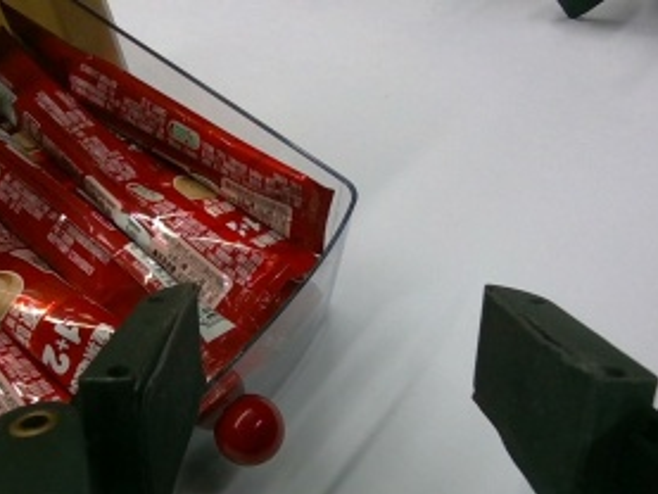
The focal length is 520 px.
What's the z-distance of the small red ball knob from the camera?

123 millimetres

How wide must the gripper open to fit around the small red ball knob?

17 millimetres

